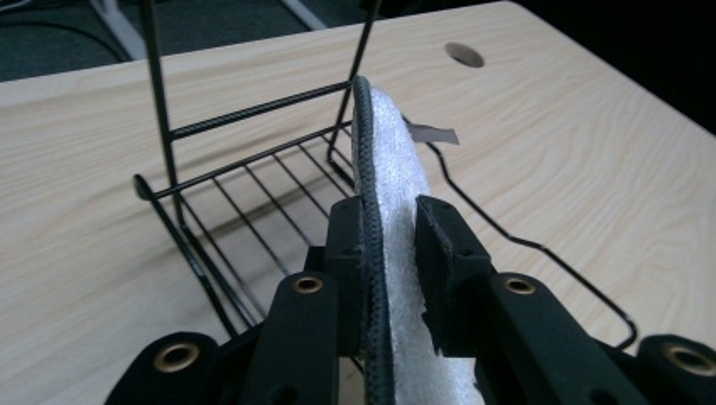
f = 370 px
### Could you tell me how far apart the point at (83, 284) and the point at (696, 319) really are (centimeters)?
38.8 centimeters.

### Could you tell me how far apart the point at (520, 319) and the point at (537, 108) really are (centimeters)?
38.7 centimeters.

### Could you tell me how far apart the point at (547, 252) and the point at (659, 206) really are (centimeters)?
16.9 centimeters.

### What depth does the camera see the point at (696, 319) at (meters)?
0.266 meters.

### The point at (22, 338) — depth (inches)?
5.8 inches.

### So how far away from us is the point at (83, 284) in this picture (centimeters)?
16.5 centimeters.

